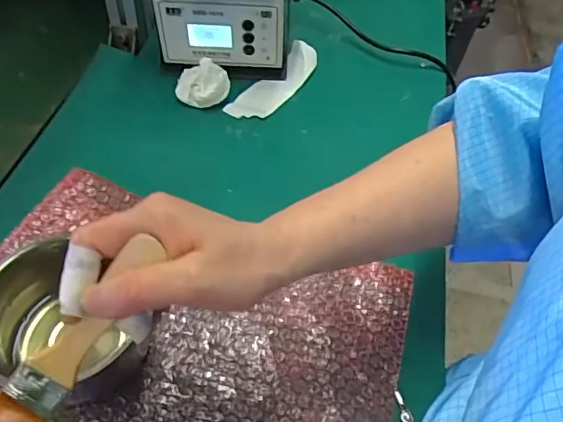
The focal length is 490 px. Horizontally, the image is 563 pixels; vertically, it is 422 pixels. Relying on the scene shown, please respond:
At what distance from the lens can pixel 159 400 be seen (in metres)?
0.38

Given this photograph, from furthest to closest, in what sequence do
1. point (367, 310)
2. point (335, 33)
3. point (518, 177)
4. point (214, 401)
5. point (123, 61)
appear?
1. point (335, 33)
2. point (123, 61)
3. point (367, 310)
4. point (214, 401)
5. point (518, 177)

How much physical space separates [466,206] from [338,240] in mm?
87

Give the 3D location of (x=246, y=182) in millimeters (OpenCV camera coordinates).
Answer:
(-42, -34, 581)

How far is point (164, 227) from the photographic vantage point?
239 millimetres

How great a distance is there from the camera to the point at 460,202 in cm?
30.0

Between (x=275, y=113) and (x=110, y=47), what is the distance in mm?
243

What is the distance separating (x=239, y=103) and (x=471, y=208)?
1.219 ft

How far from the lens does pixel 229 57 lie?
617 mm

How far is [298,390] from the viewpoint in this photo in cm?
38.0

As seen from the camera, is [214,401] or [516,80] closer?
[516,80]

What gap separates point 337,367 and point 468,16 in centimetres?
177.3

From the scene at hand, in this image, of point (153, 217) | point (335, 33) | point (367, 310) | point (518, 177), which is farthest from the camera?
point (335, 33)

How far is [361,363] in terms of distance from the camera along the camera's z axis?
15.54 inches

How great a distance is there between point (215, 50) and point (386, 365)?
0.42 metres

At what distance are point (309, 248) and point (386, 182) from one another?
0.07 m

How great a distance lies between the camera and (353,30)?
2.247ft

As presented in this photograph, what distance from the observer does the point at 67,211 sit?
0.45m

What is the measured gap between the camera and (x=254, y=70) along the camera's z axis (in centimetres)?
63.1

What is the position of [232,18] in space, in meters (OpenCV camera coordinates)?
(-0.057, -0.226, 0.573)

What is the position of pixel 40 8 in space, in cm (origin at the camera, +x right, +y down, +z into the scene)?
(-36.6, -30.9, 74.3)

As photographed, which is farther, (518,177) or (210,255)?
(518,177)
